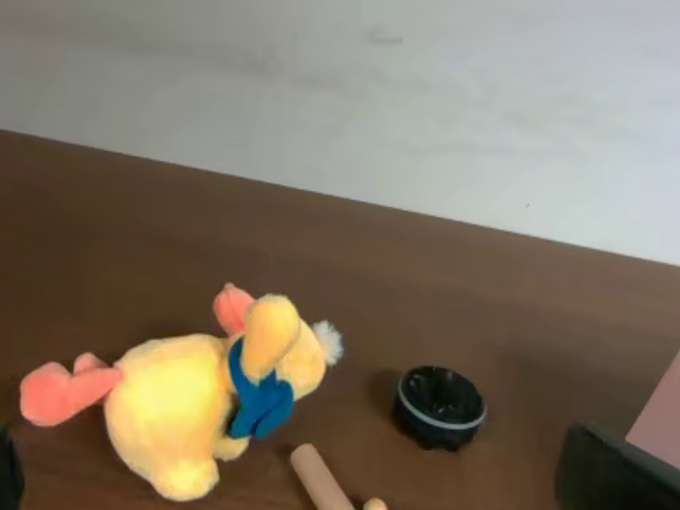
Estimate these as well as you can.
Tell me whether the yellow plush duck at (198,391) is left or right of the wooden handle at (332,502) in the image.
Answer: Left
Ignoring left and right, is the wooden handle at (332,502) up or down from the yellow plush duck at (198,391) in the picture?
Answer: Down
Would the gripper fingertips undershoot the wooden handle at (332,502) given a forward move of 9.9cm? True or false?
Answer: True
